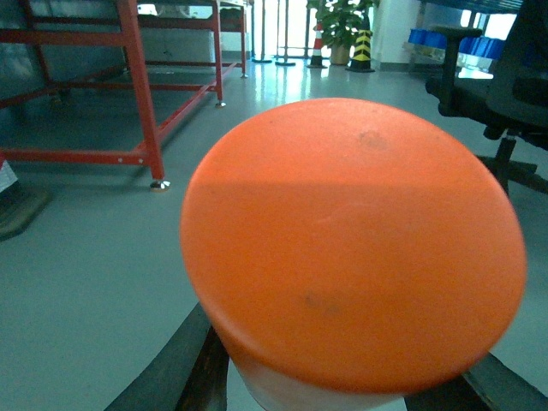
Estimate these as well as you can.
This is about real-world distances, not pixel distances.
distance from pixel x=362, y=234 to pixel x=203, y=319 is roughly 1.5 inches
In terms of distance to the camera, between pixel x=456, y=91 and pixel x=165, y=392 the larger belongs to pixel x=456, y=91.
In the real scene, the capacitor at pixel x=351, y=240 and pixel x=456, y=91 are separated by 54.1 inches, point to point.
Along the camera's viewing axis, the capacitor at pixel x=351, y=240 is 2.6 inches out.
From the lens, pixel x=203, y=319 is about 3.0 inches away.
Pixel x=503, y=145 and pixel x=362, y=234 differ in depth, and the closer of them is pixel x=362, y=234.
